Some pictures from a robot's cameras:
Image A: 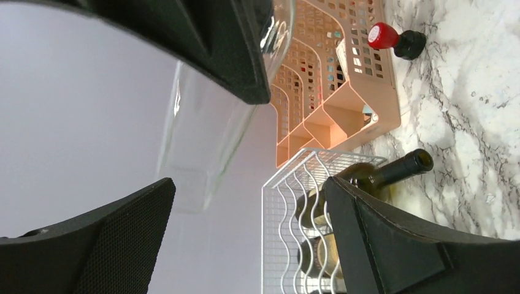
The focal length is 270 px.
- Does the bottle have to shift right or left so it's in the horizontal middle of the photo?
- Left.
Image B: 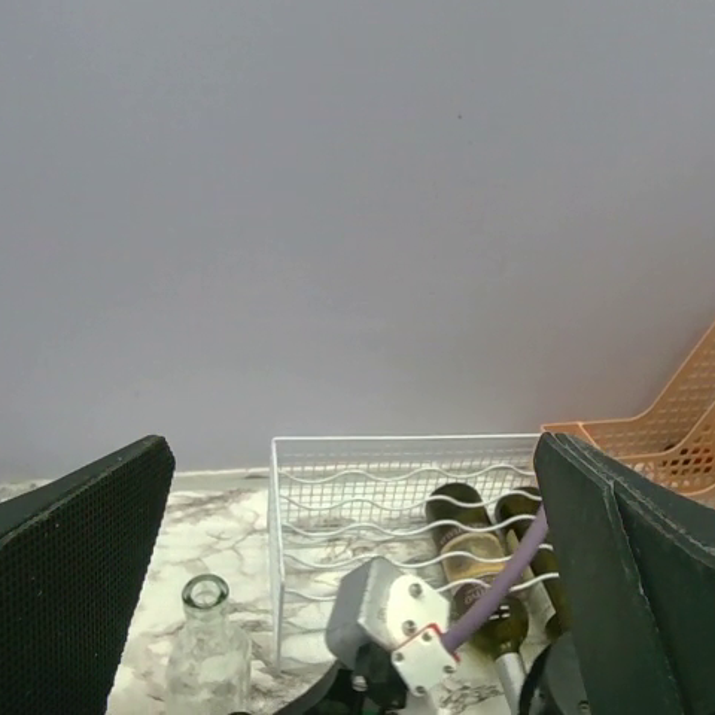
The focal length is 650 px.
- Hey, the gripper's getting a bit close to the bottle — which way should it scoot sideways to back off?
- Right.
